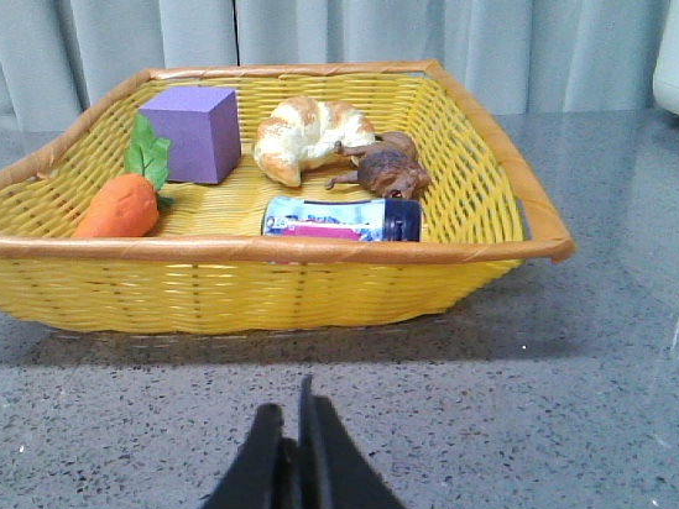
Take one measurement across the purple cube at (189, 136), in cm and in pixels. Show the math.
True span ≈ 8.1 cm
Endpoints: (189, 87), (189, 182)
Span in the image = 182 - 87 = 95 px
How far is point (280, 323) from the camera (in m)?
0.288
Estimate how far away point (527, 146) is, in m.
0.593
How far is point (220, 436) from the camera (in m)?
0.239
